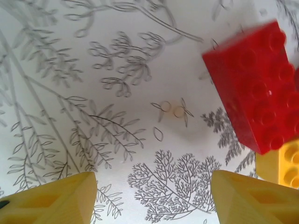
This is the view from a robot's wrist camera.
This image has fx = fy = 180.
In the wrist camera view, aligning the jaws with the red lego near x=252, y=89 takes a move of 47 mm to the right and 44 mm up.
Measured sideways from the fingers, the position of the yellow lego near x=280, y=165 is 74 mm to the right.
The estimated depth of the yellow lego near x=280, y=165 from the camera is 105 mm.
